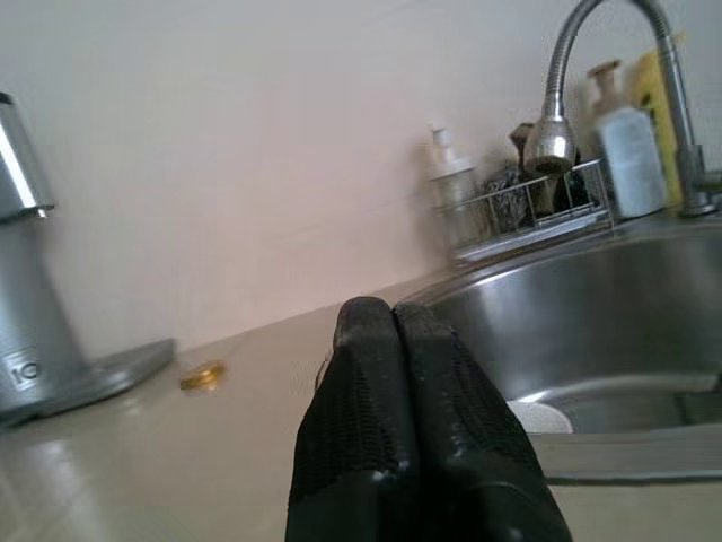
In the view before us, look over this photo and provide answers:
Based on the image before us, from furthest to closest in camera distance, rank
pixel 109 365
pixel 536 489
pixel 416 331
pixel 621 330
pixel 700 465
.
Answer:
1. pixel 109 365
2. pixel 621 330
3. pixel 700 465
4. pixel 416 331
5. pixel 536 489

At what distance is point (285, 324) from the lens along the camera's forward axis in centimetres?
64.2

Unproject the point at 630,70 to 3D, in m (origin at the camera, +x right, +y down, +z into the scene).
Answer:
(0.338, -0.256, 0.574)

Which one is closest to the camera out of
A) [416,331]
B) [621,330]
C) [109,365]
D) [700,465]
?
[416,331]

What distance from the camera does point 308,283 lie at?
663mm

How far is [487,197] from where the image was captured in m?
0.569

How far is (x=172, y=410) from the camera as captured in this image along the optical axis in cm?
43.7

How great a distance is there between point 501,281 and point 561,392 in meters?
0.136

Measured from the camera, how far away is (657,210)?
0.545 meters

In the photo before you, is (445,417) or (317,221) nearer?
(445,417)

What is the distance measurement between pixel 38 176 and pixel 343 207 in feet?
1.293

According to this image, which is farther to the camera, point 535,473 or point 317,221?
point 317,221

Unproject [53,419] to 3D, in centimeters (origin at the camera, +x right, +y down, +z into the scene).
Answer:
(-37.7, 17.9, 55.7)

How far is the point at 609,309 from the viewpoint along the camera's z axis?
0.506 metres

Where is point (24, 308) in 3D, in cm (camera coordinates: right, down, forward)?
(-43.5, 4.6, 58.7)

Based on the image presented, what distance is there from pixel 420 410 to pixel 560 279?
1.659 feet

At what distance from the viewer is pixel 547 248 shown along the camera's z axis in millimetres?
551

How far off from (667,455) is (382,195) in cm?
49.5

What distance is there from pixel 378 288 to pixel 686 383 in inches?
14.69

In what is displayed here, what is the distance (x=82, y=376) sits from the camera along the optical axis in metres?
0.607

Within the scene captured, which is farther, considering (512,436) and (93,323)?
(93,323)

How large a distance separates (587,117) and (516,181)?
14.4 cm

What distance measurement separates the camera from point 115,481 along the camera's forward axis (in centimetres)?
31.8
